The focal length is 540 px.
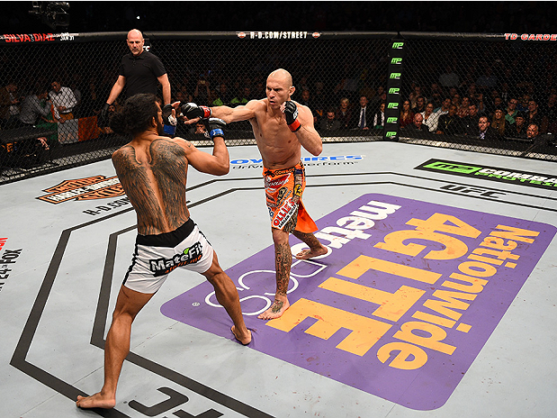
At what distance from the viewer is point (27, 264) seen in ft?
12.4

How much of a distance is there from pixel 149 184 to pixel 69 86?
19.5 ft

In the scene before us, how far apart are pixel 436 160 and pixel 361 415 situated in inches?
183

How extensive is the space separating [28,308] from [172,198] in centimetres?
149

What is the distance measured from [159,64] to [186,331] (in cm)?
320

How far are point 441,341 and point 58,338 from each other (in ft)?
6.86

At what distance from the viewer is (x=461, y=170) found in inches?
240

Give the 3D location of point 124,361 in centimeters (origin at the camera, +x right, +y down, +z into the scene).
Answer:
(-78, 78, 272)

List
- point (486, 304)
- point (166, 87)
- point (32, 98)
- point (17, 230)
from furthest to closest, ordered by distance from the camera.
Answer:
point (32, 98)
point (166, 87)
point (17, 230)
point (486, 304)

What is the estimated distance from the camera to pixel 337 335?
9.80 ft

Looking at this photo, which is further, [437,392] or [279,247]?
[279,247]

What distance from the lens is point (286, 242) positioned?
3.23m

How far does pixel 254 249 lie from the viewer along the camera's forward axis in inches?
161

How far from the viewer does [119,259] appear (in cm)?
388

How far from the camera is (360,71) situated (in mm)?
8801

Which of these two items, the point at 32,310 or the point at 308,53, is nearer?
the point at 32,310

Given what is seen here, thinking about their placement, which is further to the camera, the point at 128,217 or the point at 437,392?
the point at 128,217

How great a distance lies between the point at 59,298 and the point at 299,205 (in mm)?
1611

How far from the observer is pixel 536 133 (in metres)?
6.98

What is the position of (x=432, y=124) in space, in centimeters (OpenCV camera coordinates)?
(215, -118, 758)

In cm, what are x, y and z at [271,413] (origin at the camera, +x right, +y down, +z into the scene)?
(-3, 90, 238)

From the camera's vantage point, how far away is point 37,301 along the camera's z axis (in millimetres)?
3296

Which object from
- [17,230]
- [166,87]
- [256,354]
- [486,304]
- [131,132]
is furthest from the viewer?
[166,87]
